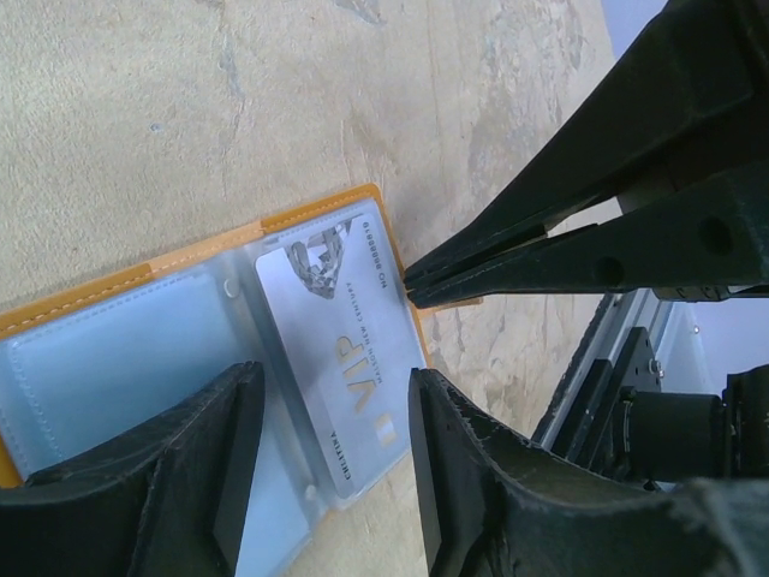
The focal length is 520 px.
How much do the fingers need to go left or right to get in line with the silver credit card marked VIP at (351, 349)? right by 0.4 cm
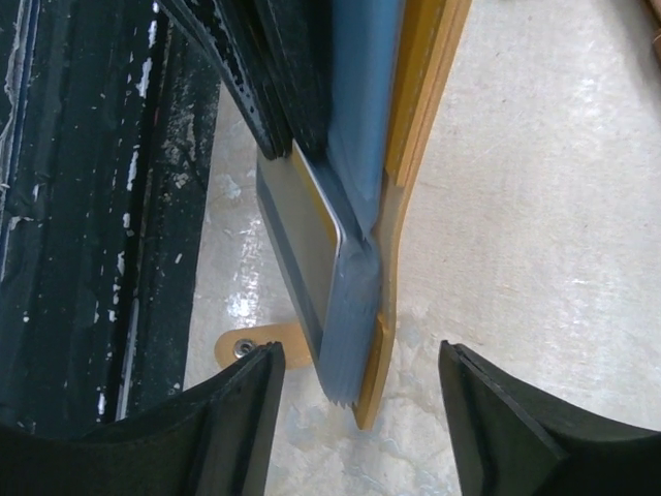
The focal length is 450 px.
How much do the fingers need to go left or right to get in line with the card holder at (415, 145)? right by 1.0 cm
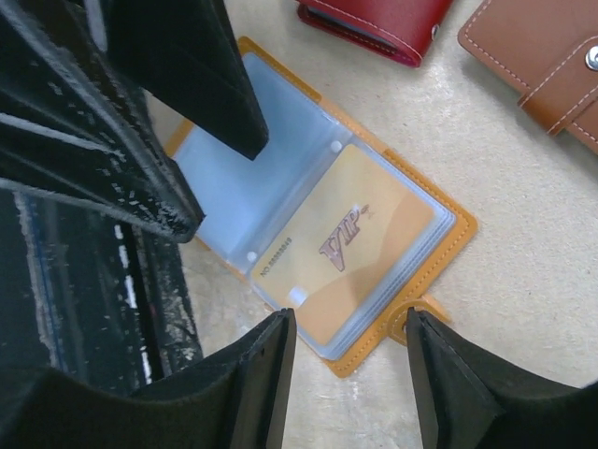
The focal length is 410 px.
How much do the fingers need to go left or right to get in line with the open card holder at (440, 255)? right by 4.2 cm
